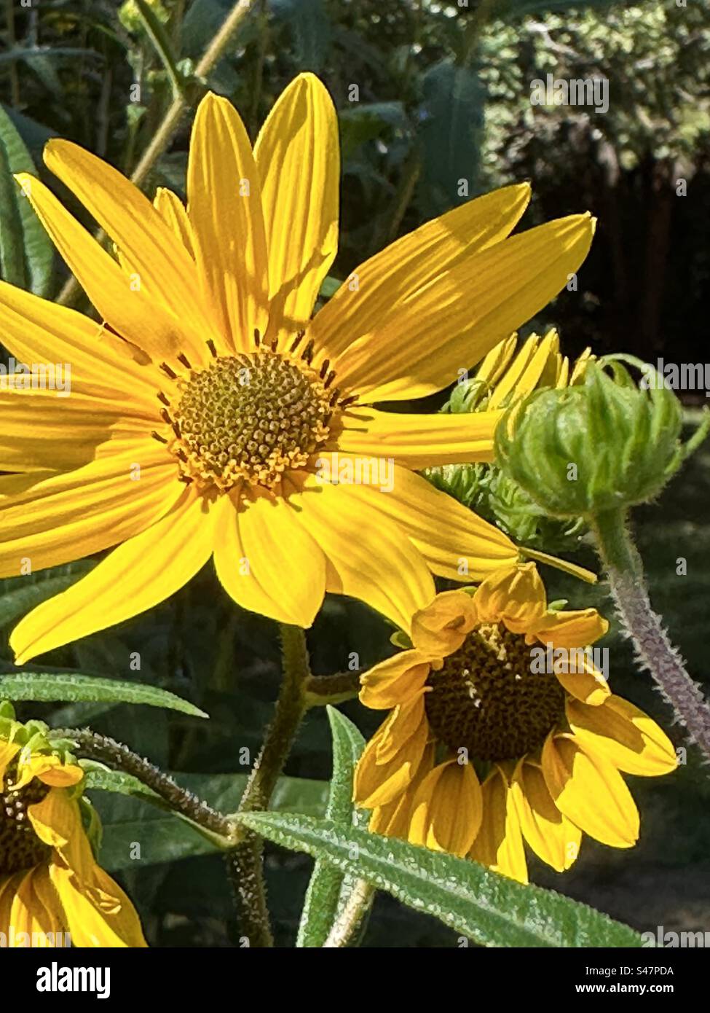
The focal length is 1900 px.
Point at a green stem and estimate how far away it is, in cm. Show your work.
Position in the image: (263, 788)
Edge pixels: (242, 934), (297, 627)
Span in the image = sqrt((297 - 242)**2 + (934 - 627)**2) = 312 px
True span ~ 5.0 cm
Distance from the camera = focal length * true span / span in the image = 1900 * 5.0 / 312 = 30.4 cm
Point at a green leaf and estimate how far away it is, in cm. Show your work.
Position in the image: (448, 885)
Edge pixels: (242, 815), (640, 943)
Span in the image = sqrt((640 - 242)**2 + (943 - 815)**2) = 418 px
True span ~ 5.6 cm
Distance from the camera = focal length * true span / span in the image = 1900 * 5.6 / 418 = 25.5 cm
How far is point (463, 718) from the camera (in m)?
0.315
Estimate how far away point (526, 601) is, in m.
0.291
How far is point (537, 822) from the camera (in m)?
0.313
